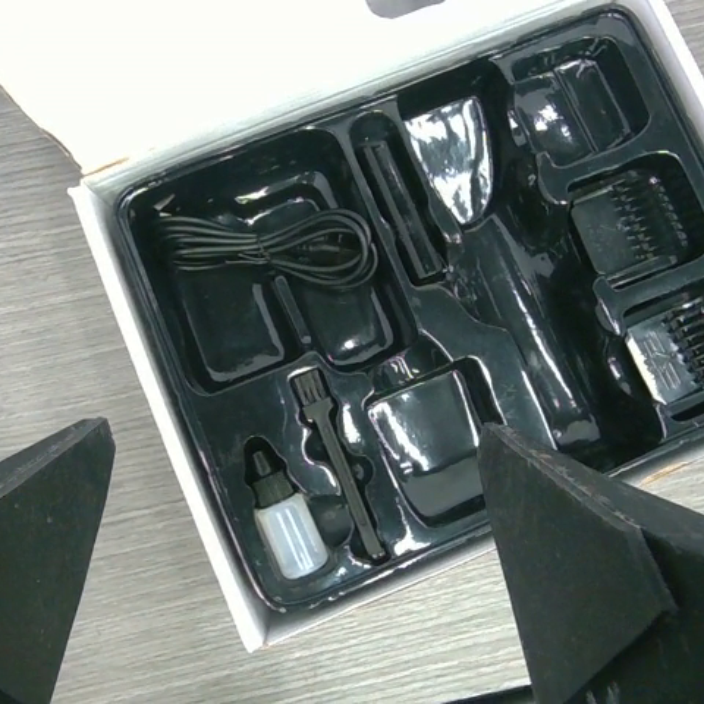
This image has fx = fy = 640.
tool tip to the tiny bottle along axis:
1.4 inches
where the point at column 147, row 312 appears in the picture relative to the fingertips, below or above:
above
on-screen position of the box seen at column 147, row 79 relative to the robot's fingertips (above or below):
above
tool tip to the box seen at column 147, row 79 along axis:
6.8 inches
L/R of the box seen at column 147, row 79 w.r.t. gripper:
left
